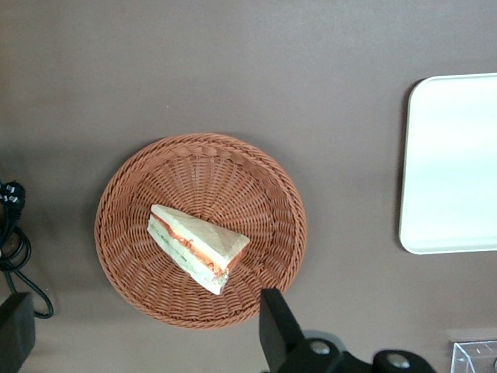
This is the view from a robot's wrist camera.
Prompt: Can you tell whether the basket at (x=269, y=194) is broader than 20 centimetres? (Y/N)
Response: Y

